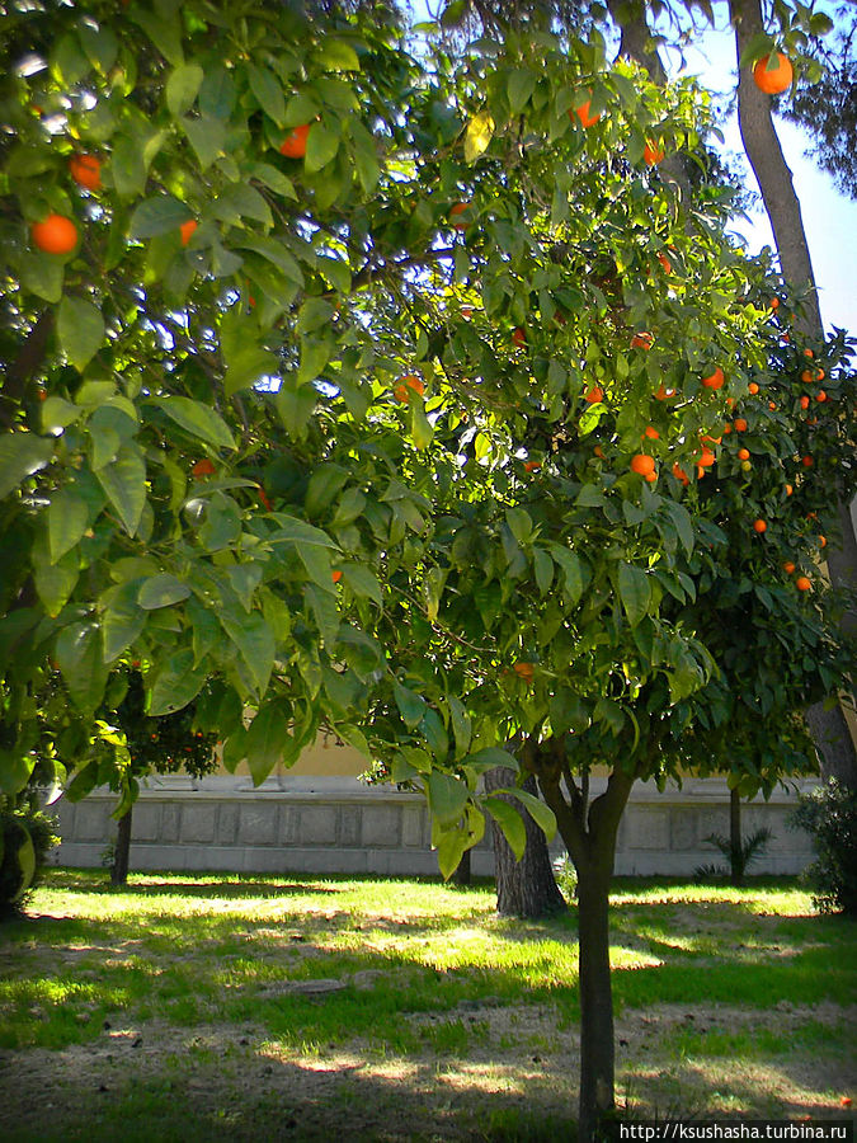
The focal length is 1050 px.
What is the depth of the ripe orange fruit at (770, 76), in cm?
184.0
